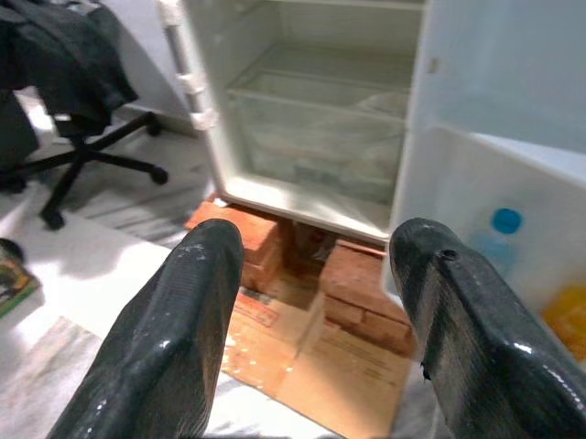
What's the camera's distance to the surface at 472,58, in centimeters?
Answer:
35.2cm.
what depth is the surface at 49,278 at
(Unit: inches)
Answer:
41.1in.
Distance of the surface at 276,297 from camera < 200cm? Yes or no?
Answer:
Yes.
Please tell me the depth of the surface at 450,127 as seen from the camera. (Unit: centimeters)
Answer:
36.2cm.
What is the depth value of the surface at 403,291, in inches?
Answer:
3.8in.
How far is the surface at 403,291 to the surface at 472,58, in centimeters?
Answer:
34.1cm.
